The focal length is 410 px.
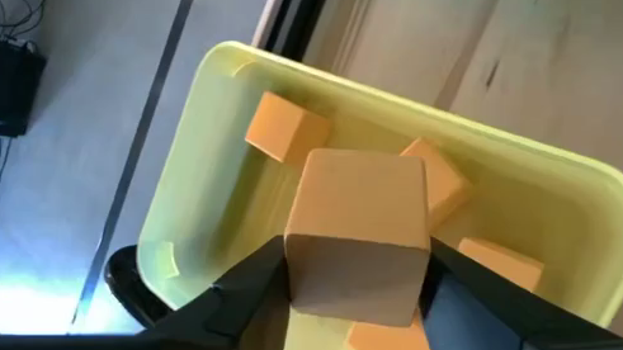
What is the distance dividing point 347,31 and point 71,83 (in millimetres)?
2263

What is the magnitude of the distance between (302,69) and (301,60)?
85 millimetres

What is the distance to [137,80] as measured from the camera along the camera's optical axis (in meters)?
1.79

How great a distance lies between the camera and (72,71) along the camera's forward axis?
2.10 m

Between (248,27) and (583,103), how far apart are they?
141.4 cm

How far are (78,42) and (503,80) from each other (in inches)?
93.58

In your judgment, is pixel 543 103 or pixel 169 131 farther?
pixel 169 131

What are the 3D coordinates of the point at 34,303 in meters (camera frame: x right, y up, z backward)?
(-1.424, -0.665, -2.111)

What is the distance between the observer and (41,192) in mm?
2171

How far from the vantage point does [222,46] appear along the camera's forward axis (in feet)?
0.62

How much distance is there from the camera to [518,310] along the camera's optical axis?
0.218ft

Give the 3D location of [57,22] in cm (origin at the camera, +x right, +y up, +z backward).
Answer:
(-135.8, 81.8, -223.0)

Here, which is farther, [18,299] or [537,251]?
[18,299]

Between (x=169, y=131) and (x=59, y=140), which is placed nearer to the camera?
(x=169, y=131)

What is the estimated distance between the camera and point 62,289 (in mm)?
1974

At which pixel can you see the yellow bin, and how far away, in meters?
(209,155), 0.220 meters

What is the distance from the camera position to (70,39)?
2141 mm

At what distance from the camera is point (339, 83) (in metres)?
0.16
